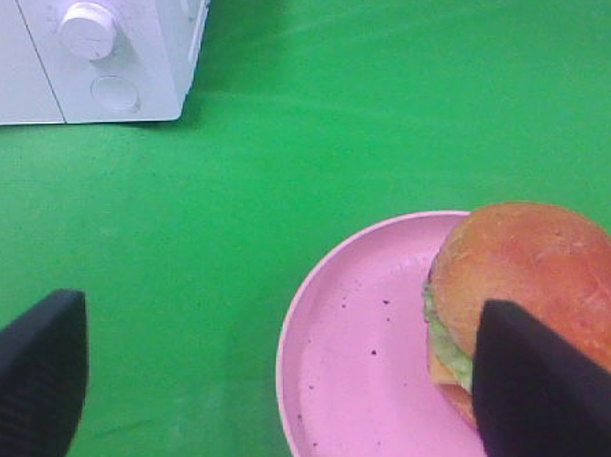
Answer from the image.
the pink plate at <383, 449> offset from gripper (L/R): 5.4 cm to the right
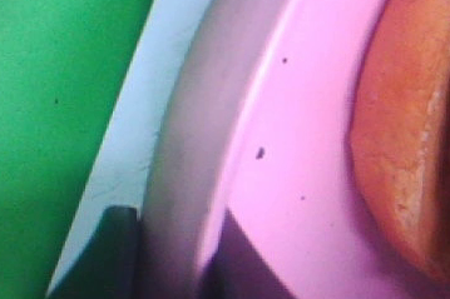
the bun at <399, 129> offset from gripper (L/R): 6.1 cm to the right
